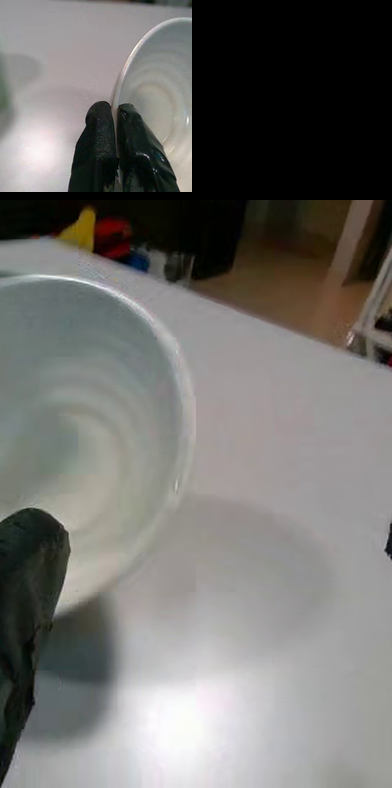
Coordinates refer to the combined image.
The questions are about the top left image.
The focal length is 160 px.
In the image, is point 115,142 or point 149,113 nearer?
point 115,142

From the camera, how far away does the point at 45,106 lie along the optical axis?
9.16 inches

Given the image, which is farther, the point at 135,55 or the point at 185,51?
the point at 185,51

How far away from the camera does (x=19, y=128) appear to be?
0.668 ft

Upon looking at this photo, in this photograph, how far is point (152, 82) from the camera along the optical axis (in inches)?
5.84

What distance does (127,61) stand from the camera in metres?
0.091

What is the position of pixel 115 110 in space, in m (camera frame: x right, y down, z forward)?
(0.010, 0.008, 0.088)

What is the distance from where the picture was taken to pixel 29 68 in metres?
0.279

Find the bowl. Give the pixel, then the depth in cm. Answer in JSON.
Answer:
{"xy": [170, 91], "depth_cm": 15.9}

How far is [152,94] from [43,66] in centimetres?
20.7

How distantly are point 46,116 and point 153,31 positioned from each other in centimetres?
17.4

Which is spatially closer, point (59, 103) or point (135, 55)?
point (135, 55)

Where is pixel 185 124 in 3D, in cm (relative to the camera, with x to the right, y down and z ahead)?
(9.3, 3.0, 16.7)

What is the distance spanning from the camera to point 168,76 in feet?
0.501

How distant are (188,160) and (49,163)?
0.476 feet

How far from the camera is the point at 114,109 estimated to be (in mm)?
88

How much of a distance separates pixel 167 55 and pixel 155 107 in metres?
0.049

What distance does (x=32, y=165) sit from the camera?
17.7 cm
